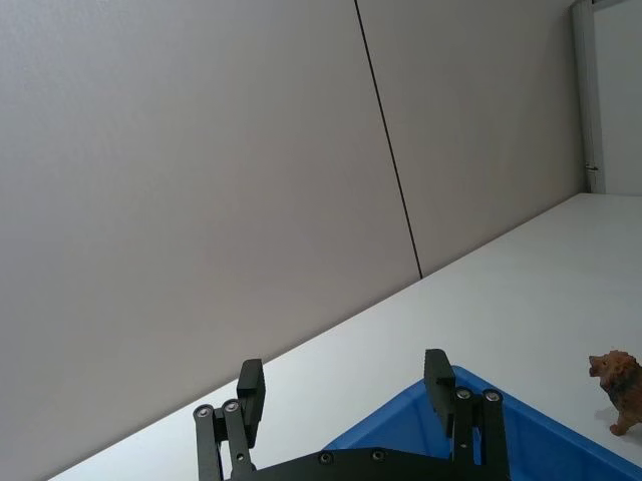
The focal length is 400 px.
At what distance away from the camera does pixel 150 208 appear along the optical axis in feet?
1.46

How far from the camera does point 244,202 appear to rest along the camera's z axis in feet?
1.62

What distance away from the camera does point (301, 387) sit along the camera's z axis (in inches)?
18.46

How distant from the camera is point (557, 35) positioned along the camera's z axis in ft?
2.29

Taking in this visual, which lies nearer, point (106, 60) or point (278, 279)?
point (106, 60)

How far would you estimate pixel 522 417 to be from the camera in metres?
0.27

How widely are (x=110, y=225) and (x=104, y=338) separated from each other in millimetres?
126

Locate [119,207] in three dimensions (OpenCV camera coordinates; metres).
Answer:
(-0.223, -0.029, 0.433)

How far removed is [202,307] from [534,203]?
2.066 feet

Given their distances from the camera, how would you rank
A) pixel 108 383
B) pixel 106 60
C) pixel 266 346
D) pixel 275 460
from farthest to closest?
pixel 266 346, pixel 108 383, pixel 106 60, pixel 275 460

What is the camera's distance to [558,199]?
78.1cm

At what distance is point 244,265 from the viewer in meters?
0.50

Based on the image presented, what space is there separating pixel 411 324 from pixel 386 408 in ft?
0.77

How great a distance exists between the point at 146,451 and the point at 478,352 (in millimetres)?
386

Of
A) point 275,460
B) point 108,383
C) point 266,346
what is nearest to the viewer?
point 275,460

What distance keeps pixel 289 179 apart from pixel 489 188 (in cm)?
37.5

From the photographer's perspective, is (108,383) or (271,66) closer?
(108,383)

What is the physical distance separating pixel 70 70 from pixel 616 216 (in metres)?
0.82

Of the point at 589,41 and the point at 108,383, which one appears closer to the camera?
the point at 108,383

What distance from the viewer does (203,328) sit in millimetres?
487

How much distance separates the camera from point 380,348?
0.50 m

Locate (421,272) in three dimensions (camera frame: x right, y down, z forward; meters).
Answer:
(0.162, 0.062, 0.647)

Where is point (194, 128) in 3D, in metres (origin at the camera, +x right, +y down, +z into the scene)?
(-0.149, -0.123, 0.458)
